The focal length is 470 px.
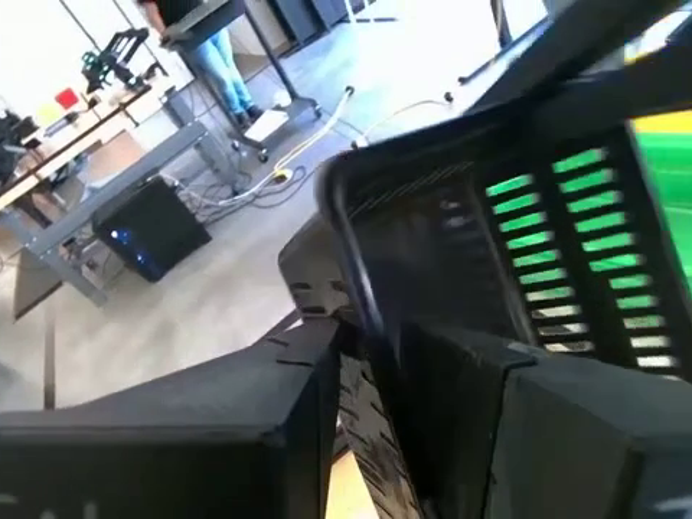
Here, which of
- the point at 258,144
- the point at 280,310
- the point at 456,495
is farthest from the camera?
the point at 258,144

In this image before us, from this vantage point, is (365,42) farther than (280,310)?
Yes

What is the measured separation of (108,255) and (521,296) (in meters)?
2.754

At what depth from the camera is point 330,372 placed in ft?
0.247

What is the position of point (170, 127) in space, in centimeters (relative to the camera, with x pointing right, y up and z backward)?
(-95.4, 71.7, -249.7)

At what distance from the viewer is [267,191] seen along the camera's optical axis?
2420 mm

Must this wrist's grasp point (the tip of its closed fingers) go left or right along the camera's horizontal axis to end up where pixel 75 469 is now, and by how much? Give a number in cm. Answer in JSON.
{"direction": "left", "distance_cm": 2.7}

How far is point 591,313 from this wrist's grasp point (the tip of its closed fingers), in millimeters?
98

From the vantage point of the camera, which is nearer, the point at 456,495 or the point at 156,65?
the point at 456,495

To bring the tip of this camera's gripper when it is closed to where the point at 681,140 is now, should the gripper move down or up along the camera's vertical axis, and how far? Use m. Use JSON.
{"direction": "up", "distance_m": 0.097}

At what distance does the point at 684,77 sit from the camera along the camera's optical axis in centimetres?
10.1

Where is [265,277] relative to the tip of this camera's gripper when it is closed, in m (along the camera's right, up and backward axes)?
(-0.344, -0.056, -1.844)

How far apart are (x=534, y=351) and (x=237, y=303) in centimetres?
190.7

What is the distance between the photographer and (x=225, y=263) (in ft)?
7.032

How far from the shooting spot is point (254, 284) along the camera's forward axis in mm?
1948

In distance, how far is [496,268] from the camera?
18.4 cm

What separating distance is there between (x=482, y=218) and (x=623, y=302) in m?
0.055

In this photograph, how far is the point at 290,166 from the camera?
2.459m

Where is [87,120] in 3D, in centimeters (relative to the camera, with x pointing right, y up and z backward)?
(-123.0, 66.1, -215.9)

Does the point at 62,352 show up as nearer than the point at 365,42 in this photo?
Yes

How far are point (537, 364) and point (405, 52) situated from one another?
304.8 centimetres

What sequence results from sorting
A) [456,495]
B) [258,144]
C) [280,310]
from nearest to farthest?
[456,495]
[280,310]
[258,144]

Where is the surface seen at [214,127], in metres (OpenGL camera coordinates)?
(-0.767, 0.764, -2.678)

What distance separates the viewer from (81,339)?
2.191 metres

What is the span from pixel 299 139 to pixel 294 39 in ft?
4.225

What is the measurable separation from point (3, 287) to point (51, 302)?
706mm

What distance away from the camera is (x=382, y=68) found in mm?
2811
